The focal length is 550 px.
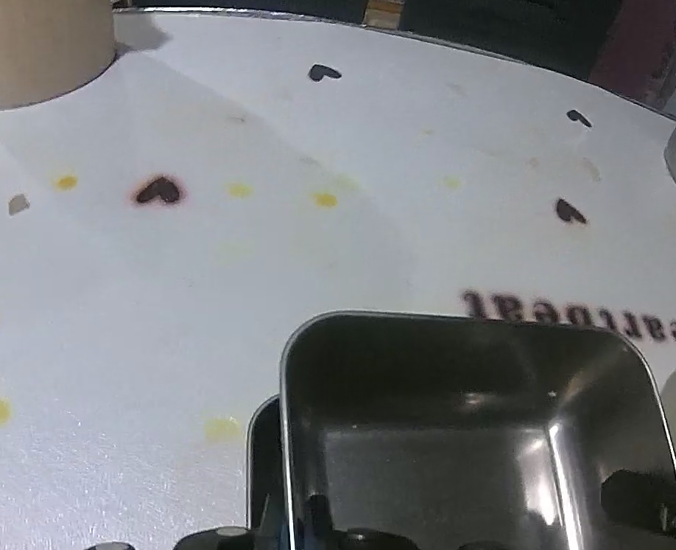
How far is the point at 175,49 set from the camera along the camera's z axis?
44.7cm

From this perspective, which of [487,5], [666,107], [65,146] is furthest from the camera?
[666,107]

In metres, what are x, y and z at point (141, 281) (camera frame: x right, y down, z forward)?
(-0.104, 0.001, 0.280)

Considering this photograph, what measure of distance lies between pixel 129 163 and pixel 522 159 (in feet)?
0.987

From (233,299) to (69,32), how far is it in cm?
25.6

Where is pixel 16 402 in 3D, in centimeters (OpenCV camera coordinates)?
(-15.2, 5.5, 22.2)

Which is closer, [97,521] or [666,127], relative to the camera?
[97,521]

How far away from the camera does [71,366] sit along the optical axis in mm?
241

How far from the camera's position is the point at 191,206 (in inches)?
12.71

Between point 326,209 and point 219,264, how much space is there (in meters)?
0.080

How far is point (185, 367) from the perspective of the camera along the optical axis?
0.830ft

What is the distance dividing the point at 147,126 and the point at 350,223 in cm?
16.3

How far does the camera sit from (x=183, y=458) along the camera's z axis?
0.224 m

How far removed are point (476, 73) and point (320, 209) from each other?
287 mm

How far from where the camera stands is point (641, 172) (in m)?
0.483

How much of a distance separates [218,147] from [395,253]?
0.140 metres

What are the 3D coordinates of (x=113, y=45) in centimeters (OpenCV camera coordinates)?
(-18.4, -20.5, 41.6)

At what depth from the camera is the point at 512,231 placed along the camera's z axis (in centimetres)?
36.7

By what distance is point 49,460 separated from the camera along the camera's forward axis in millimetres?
209

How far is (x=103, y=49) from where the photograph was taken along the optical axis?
39.8cm

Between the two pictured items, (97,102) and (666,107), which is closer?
(97,102)

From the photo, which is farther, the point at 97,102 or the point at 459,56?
the point at 459,56

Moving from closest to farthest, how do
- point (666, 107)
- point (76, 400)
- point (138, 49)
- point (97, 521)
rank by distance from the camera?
point (97, 521) < point (76, 400) < point (138, 49) < point (666, 107)
